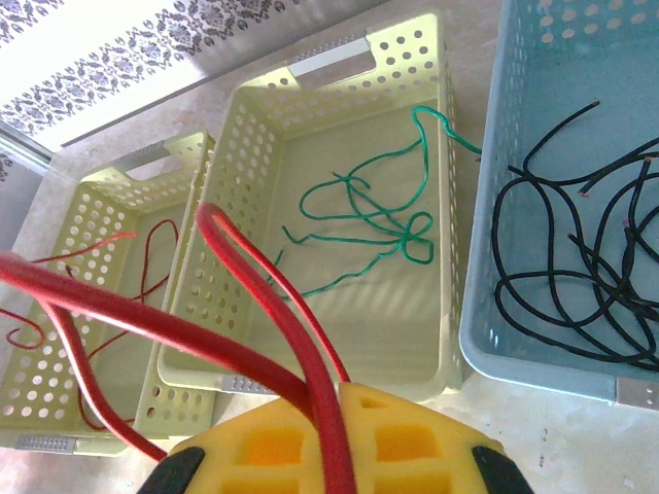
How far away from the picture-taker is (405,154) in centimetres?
36.8

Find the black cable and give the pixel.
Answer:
[577, 257]

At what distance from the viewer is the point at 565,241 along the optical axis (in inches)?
10.61

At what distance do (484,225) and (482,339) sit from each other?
0.061 meters

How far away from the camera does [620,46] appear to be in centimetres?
30.8

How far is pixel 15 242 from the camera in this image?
69.1 cm

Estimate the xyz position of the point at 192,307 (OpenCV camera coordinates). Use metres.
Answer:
(-0.110, 0.045, 0.323)

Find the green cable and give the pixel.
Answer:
(412,236)

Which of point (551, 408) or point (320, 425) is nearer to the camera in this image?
point (320, 425)

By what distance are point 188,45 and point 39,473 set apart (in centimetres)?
56.0

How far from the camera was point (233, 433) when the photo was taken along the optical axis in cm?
6.8

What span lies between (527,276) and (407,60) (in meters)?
0.212

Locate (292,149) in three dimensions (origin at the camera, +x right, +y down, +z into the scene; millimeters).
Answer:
(-40, -111, 441)

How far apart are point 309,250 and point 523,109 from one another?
8.41 inches

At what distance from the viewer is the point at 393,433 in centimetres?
7.0

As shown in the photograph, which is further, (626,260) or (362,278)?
(362,278)

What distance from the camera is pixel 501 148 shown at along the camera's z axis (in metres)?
0.258

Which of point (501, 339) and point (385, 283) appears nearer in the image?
point (501, 339)

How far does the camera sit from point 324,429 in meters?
0.061
